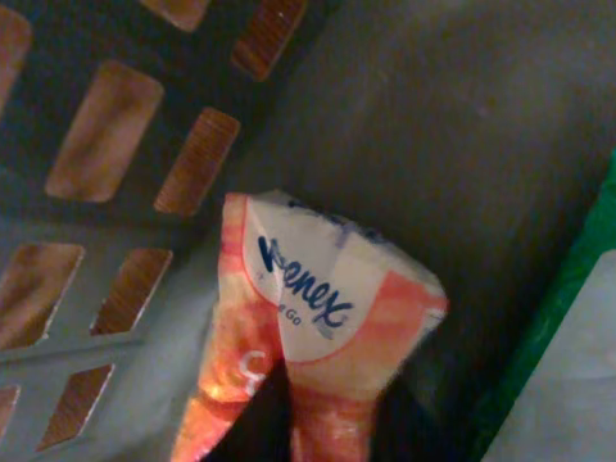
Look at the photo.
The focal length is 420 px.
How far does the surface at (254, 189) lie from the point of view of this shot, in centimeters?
10.8cm
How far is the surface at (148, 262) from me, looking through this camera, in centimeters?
10.4cm
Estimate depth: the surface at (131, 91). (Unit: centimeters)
7.9cm
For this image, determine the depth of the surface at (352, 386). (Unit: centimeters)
7.5cm
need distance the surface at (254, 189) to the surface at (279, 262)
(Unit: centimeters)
3.1cm
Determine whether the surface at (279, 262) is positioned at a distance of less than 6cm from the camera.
no
